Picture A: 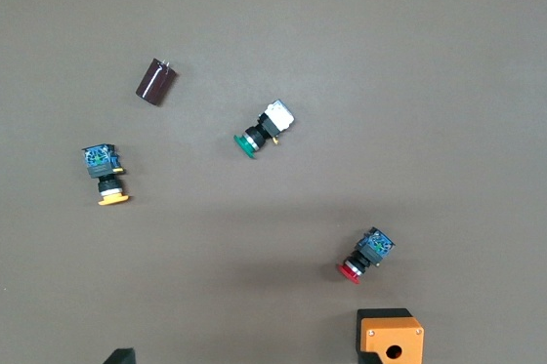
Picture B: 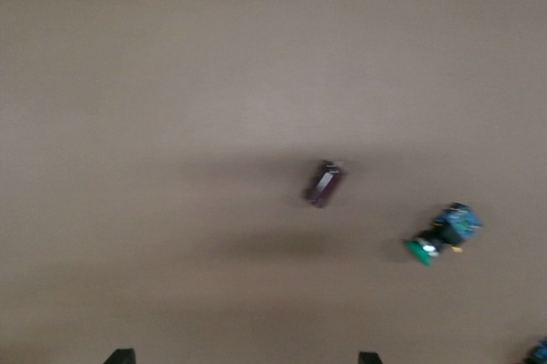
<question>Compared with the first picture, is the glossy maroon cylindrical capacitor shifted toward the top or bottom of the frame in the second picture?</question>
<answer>bottom</answer>
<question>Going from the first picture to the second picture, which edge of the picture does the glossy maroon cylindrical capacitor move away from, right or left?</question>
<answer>left</answer>
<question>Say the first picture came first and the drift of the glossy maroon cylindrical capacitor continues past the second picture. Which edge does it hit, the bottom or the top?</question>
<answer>the bottom</answer>
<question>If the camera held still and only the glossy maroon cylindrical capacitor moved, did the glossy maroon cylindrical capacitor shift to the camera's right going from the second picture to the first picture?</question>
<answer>no</answer>
